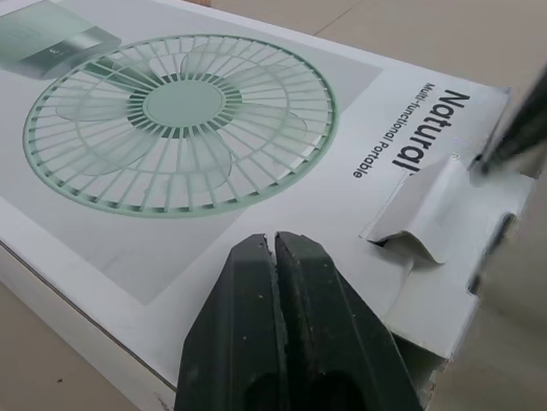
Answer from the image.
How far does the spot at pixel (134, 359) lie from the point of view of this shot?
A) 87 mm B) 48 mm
A

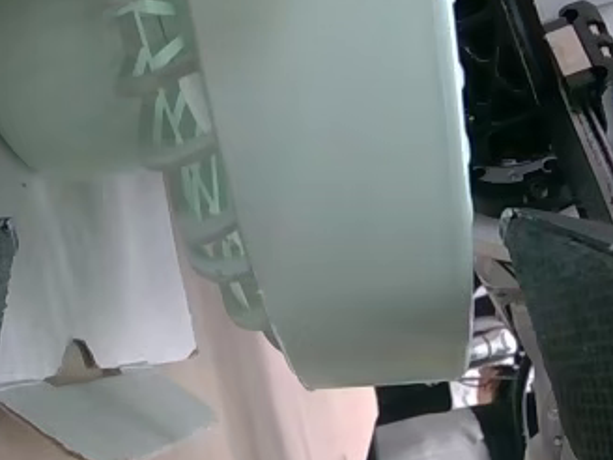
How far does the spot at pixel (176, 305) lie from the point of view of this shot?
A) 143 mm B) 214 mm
B

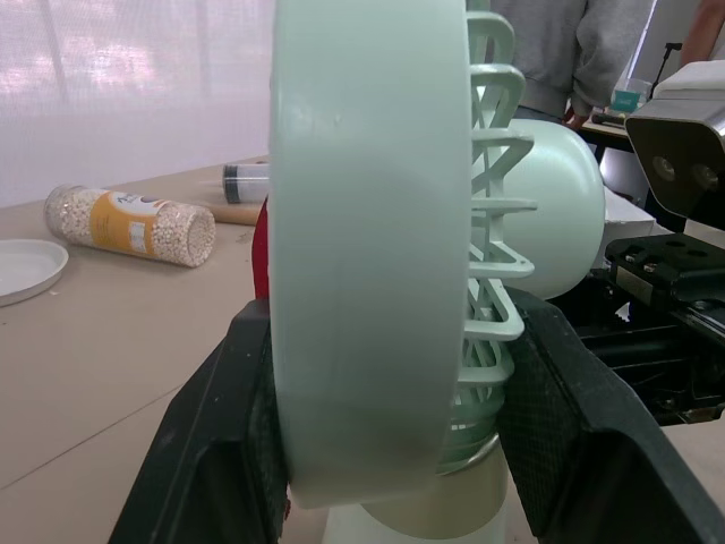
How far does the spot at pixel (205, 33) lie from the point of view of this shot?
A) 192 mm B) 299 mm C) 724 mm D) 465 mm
C

